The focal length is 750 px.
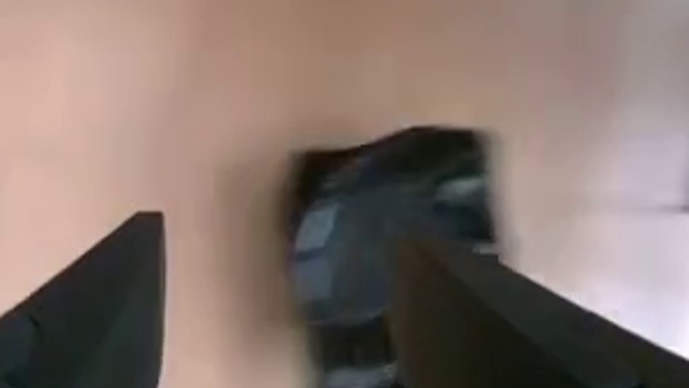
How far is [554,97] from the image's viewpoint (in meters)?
0.380

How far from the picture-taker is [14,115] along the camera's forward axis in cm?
22.0

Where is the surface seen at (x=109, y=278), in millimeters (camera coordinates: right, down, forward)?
(-25, 9, 78)

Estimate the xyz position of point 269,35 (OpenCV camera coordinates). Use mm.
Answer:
(-29, -60, 278)

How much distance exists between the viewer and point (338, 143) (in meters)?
0.299

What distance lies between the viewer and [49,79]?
0.743 ft

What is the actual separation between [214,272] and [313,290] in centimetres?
3.7

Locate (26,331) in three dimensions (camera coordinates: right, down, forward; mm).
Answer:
(-29, 13, 66)

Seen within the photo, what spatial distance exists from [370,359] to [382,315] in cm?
1.5

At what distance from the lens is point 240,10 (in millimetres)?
270

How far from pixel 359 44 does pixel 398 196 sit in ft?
0.244

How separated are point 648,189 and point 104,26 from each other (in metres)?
0.307

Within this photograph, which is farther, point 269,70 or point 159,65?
point 269,70

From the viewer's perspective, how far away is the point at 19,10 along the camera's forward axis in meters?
0.220

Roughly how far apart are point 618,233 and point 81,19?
29.5 centimetres

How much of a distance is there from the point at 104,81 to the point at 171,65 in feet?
0.084

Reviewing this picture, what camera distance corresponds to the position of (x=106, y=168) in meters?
0.240

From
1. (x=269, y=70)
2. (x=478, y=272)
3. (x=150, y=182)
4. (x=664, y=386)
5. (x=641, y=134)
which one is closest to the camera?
(x=664, y=386)

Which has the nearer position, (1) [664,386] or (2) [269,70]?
(1) [664,386]

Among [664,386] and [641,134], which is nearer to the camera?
[664,386]

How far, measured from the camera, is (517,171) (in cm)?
36.4

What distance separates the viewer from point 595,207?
399 mm

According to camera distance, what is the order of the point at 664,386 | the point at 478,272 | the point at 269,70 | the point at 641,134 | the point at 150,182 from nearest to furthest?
the point at 664,386 < the point at 478,272 < the point at 150,182 < the point at 269,70 < the point at 641,134
